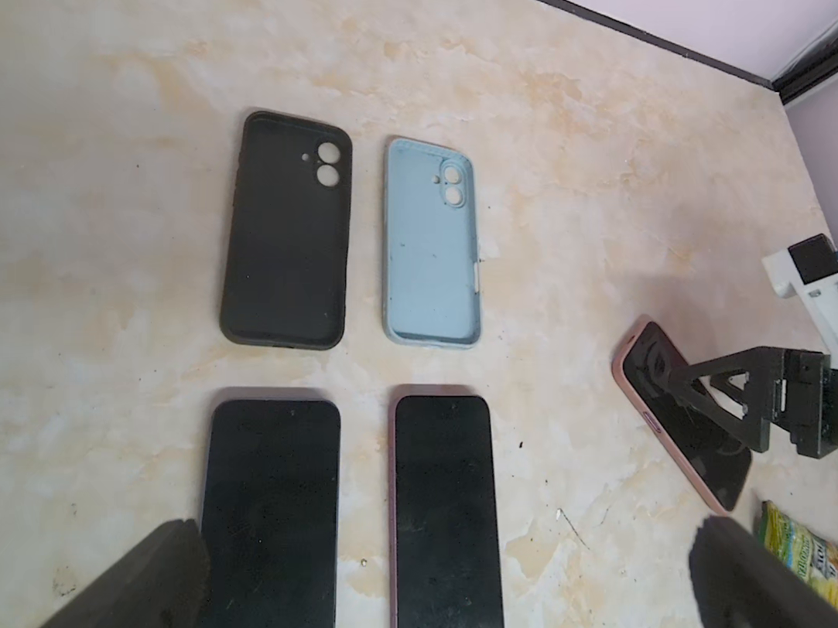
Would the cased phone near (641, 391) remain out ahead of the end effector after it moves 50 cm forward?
Nope
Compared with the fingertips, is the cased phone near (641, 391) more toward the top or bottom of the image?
Top
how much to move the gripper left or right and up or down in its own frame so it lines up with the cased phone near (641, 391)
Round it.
17 cm to the right, then 20 cm down
